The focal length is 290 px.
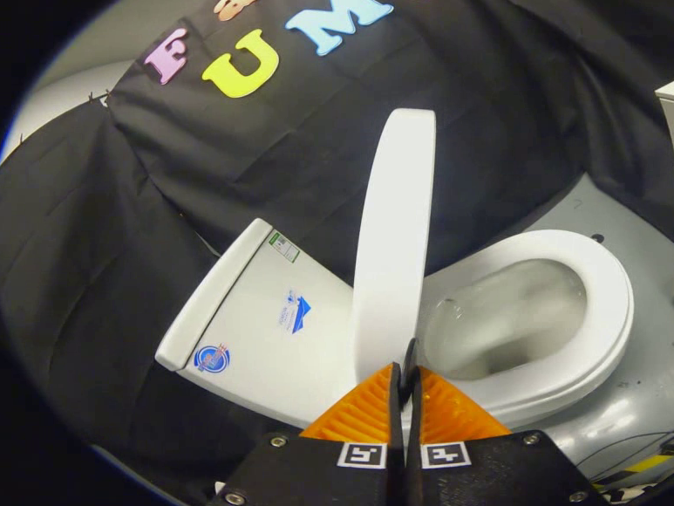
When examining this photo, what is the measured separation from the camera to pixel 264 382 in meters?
0.40

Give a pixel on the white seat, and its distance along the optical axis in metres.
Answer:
(610, 306), 0.211 metres

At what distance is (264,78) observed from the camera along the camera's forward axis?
961 millimetres

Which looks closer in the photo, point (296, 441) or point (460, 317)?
point (296, 441)

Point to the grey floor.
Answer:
(646, 399)

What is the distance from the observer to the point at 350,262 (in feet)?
4.21

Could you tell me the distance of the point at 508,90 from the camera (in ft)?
2.61

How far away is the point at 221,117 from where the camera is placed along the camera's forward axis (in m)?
1.03

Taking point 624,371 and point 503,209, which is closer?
point 624,371

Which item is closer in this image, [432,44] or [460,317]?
[460,317]

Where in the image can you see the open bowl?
(516,320)

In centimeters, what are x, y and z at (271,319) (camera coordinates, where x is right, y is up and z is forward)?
(-11.6, -12.7, 46.8)

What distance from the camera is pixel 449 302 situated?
1.555ft

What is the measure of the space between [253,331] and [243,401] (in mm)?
134

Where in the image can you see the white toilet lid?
[396, 246]

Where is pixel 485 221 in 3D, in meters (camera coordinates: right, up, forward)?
(0.628, 0.159, 1.099)

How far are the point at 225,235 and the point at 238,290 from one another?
2.668ft

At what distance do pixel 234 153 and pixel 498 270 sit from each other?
43.35 inches

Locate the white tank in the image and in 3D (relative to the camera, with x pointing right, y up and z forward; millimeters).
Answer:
(253, 333), at (-141, -145, 434)

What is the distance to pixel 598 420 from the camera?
0.30m

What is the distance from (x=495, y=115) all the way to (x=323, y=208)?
827mm

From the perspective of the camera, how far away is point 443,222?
113.0 cm
